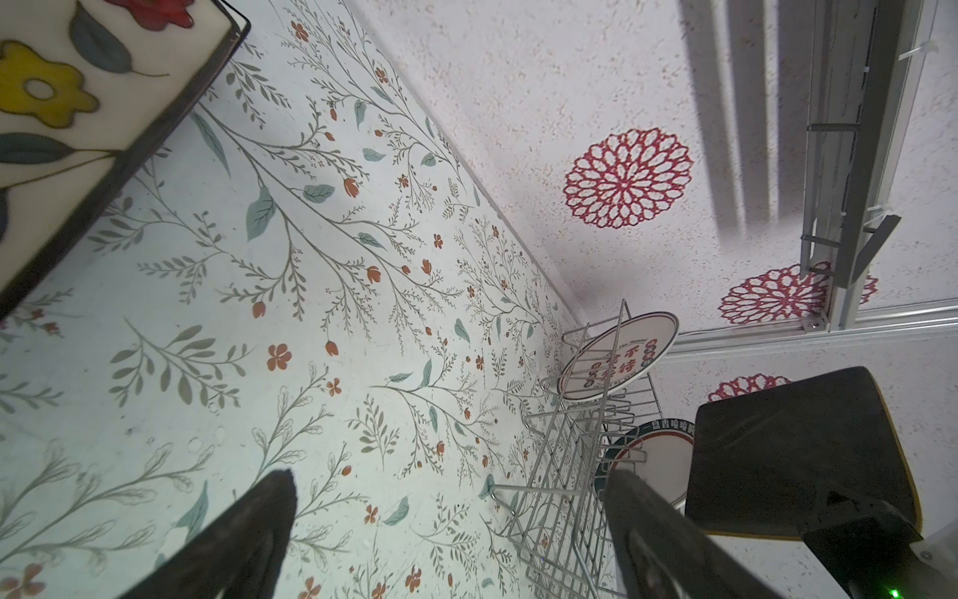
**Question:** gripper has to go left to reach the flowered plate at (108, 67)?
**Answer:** Yes

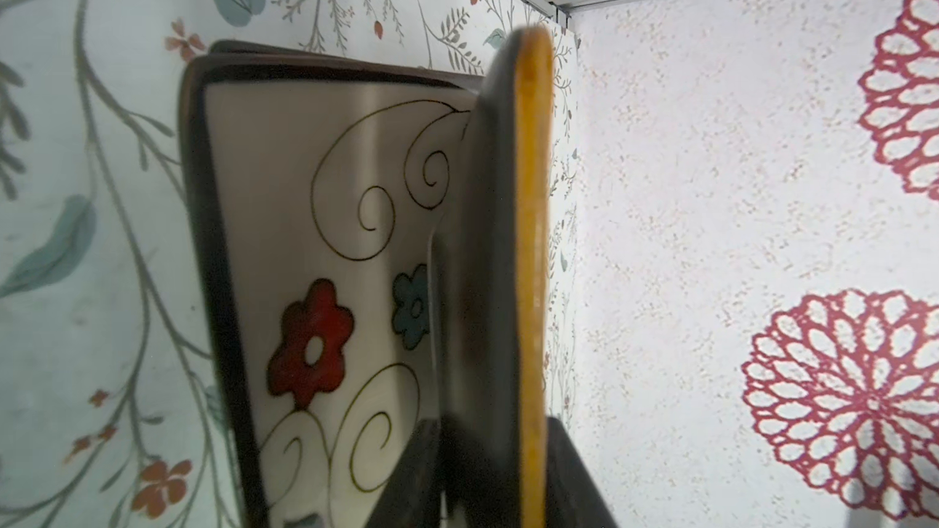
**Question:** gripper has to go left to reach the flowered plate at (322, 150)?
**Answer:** Yes

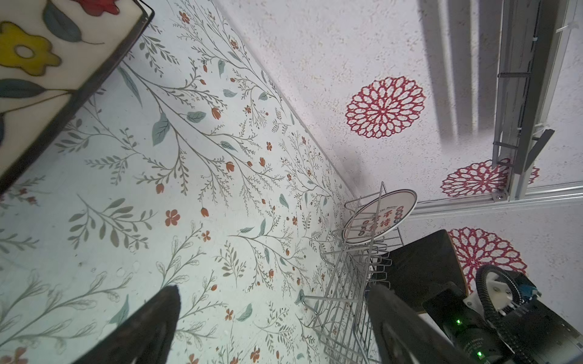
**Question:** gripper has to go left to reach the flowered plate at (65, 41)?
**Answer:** Yes

